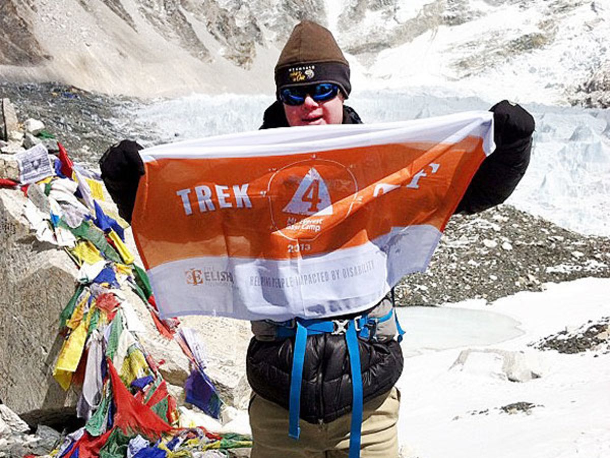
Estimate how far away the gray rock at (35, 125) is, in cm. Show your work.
Endpoints: (23, 126), (44, 126)
Physical size ≈ 14.3 cm
Size in the image = 44 - 23 = 21 px
Focal length ≈ 720 px
Depth = focal length * physical size / size in the image = 720 * 14.3 / 21 = 490.3 cm
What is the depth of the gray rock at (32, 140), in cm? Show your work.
Endpoints: (23, 141), (41, 141)
Physical size ≈ 11.5 cm
Size in the image = 41 - 23 = 18 px
Depth = focal length * physical size / size in the image = 720 * 11.5 / 18 = 460.0 cm
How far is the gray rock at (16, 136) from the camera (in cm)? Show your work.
Endpoints: (7, 136), (24, 136)
Physical size ≈ 10.8 cm
Size in the image = 24 - 7 = 17 px
Depth = focal length * physical size / size in the image = 720 * 10.8 / 17 = 457.4 cm
